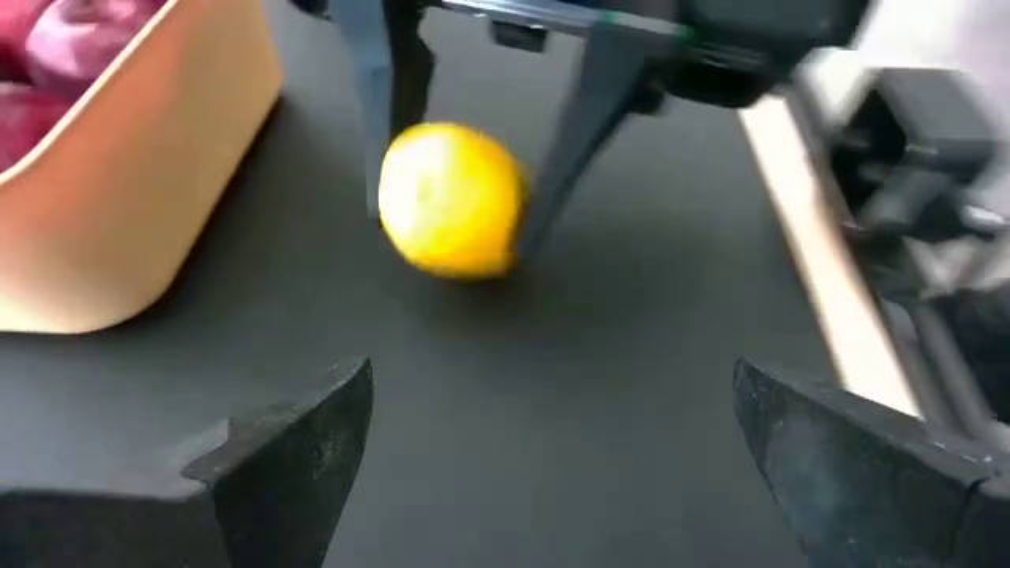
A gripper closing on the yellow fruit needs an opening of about 45 mm.
